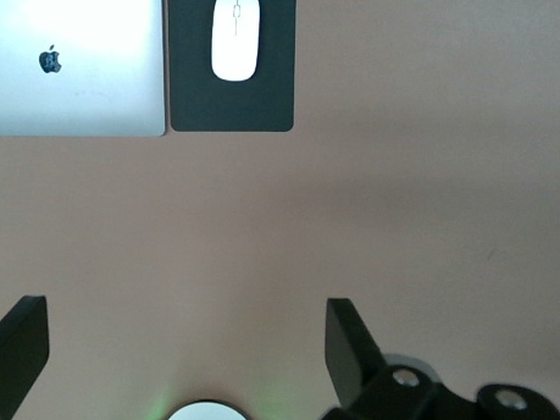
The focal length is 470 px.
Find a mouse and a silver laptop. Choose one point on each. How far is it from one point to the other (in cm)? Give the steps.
Mouse: pixel (238, 9), depth: about 59.6 cm
Silver laptop: pixel (48, 53), depth: about 62.5 cm
Difference in the image plane: about 25.5 cm
Depth difference = 62.5 - 59.6 = 2.9 cm
Total distance = sqrt(difference in the image plane^2 + depth difference^2) = sqrt(25.5^2 + 2.9^2) = 25.7 cm
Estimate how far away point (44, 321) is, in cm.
15.2
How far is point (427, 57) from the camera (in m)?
0.605
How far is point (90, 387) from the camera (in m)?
0.727
